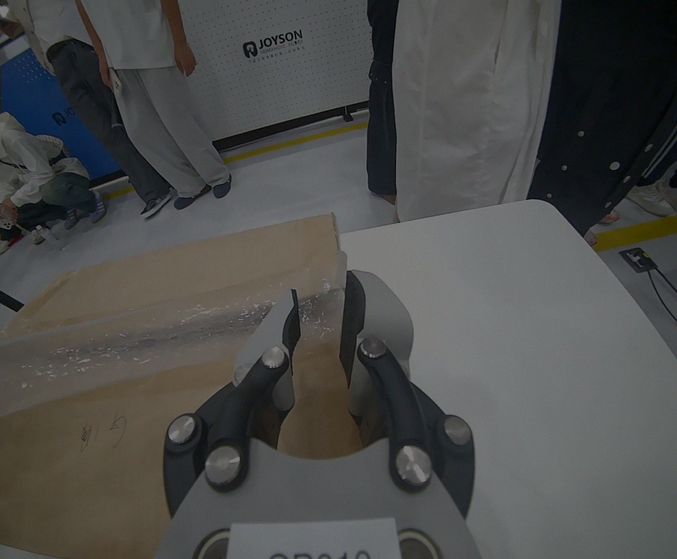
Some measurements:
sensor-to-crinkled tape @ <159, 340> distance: 17.4 cm
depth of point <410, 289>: 37.3 cm
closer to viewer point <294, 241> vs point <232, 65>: Point <294, 241>
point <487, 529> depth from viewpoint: 21.5 cm
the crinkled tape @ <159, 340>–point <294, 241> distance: 12.4 cm
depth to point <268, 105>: 195.5 cm
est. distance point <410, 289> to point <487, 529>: 26.3 cm
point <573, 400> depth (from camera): 25.9 cm
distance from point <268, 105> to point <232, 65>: 35.1 cm
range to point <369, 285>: 10.3 cm
